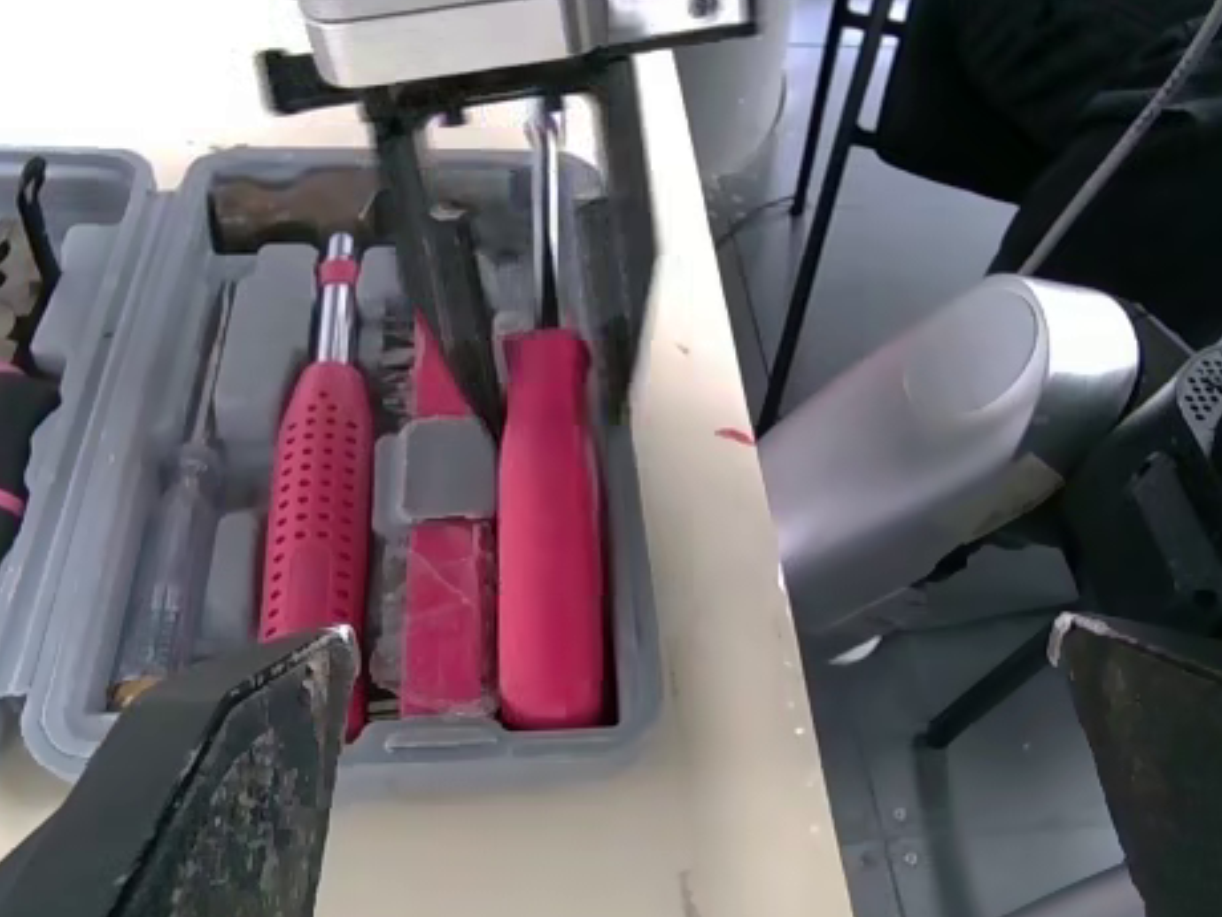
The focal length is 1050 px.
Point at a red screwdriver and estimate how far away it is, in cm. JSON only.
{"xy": [322, 461], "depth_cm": 22.7}
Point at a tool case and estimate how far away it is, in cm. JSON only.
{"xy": [120, 341], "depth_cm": 24.2}
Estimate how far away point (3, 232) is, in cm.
26.6
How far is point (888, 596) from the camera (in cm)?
44.2
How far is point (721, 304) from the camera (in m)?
0.300
